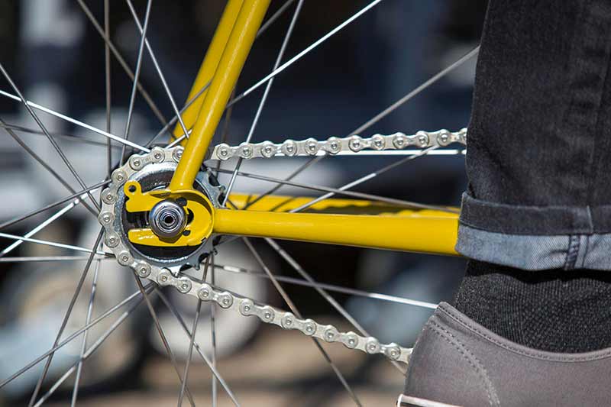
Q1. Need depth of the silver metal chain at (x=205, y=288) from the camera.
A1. 62.1 cm

